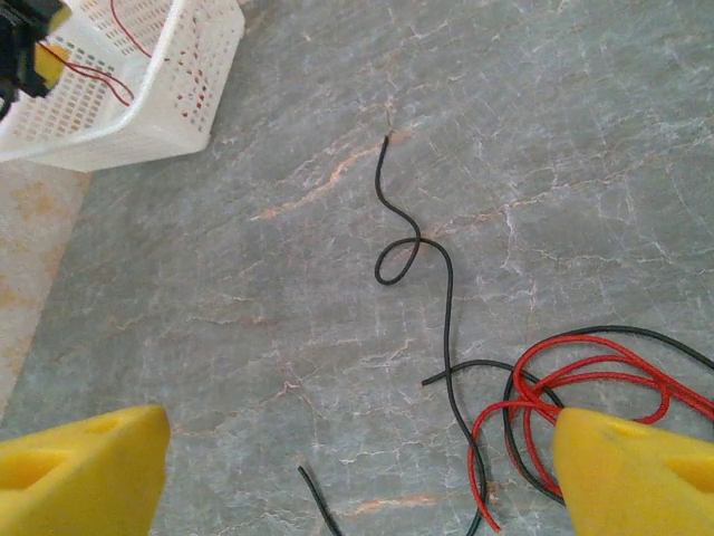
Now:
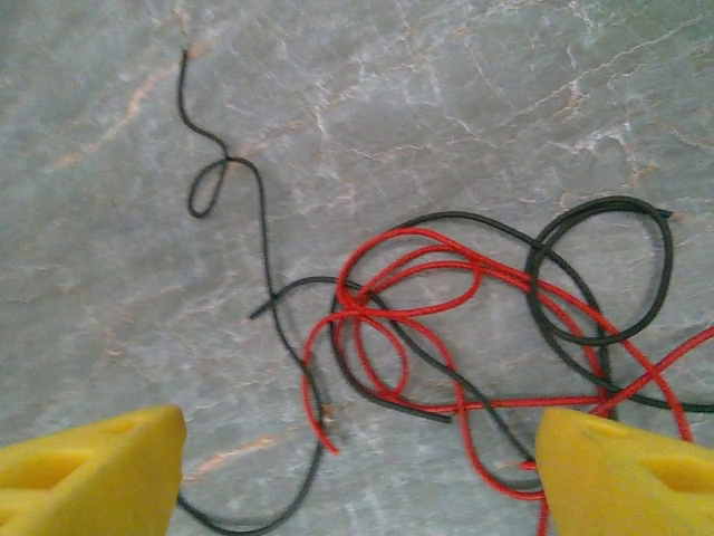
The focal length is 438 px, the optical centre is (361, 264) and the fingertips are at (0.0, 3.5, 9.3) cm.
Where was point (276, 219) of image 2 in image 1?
[457, 300]
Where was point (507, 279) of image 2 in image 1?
[693, 405]
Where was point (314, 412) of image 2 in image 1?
[478, 486]
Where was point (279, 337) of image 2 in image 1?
[450, 408]
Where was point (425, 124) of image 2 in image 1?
[616, 239]
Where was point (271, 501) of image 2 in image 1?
out of view
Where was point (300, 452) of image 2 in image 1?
[457, 519]
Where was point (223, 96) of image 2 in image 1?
[417, 181]
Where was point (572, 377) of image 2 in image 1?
out of view
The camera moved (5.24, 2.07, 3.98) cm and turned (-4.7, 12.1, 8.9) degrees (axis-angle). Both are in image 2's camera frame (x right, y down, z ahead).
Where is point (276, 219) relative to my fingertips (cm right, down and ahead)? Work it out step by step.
Same point in image 1: (457, 300)
Lens distortion: small
Without the rotation = (457, 300) rotated by (4.7, -12.1, -8.9) degrees = (365, 256)
Shift in x = 365 − 276 = 89 px
Pixels from centre = 365 − 361 = 4 px
Depth = (focal length × move right − pixels from centre × move ahead) / shift = (438 × 5.24 − 4 × 3.98) / 89 = (2295.12 − 15.92) / 89 = 2279.2 / 89 = 25.6 cm
Right of the camera = (x − centre x) × depth / focal length = (276 − 361) × 25.6 / 438 = -5.0 cm
Down from the camera = (y − centre y) × depth / focal length = (219 − 264) × 25.6 / 438 = -2.6 cm
From the fingertips = (right, down, depth) − fingertips = (-5.0, -2.6, 25.6) − (0.0, 3.5, 9.3) = (-5.0, -6.1, 16.3) cm
Is that point where the fingertips would close? no
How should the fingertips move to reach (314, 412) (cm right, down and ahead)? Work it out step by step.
Same point in image 1: (478, 486)
Lens distortion: small
Without the rotation = (478, 486) rotated by (4.7, -12.1, -8.9) degrees = (408, 423)
Shift in x = 408 − 314 = 94 px
Pixels from centre = 408 − 361 = 47 px
Depth = (focal length × move right − pixels from centre × move ahead) / shift = (438 × 5.24 − 47 × 3.98) / 94 = (2295.12 − 187.06) / 94 = 2108.06 / 94 = 22.4 cm
Right of the camera = (x − centre x) × depth / focal length = (314 − 361) × 22.4 / 438 = -2.4 cm
Down from the camera = (y − centre y) × depth / focal length = (412 − 264) × 22.4 / 438 = 7.6 cm
From the fingertips = (right, down, depth) − fingertips = (-2.4, 7.6, 22.4) − (0.0, 3.5, 9.3) = (-2.4, 4.1, 13.1) cm
Is that point where the fingertips would close? no
